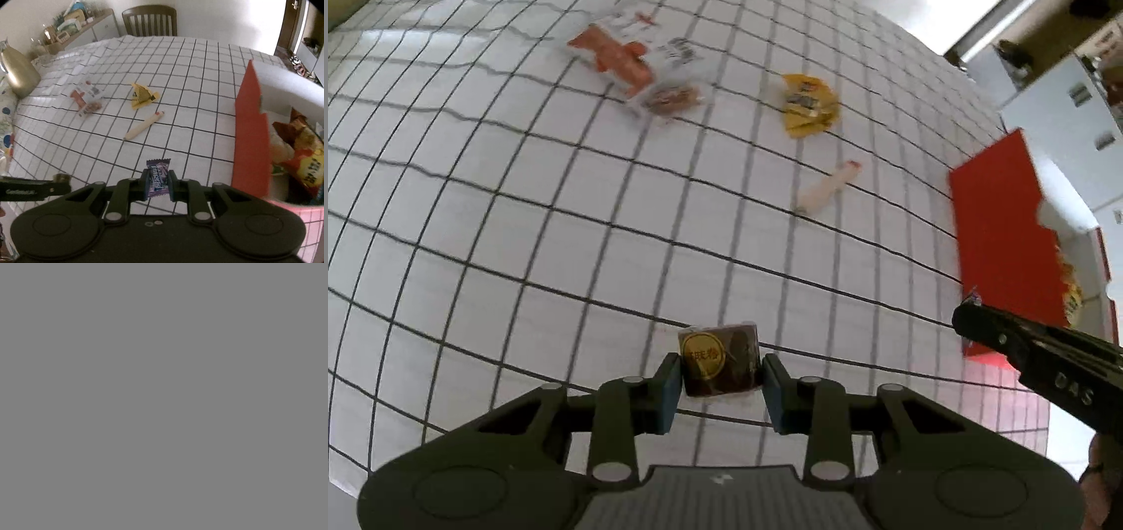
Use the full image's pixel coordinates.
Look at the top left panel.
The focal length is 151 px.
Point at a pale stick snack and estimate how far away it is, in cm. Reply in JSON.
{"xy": [144, 126], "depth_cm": 26.8}
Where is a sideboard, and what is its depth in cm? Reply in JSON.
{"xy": [81, 28], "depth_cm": 68.9}
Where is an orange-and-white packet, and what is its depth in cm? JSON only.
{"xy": [87, 99], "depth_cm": 30.1}
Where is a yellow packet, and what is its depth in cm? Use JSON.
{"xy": [142, 96], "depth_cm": 28.3}
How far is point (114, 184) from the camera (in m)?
0.225
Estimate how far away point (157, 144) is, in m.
0.251
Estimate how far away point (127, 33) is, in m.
1.014
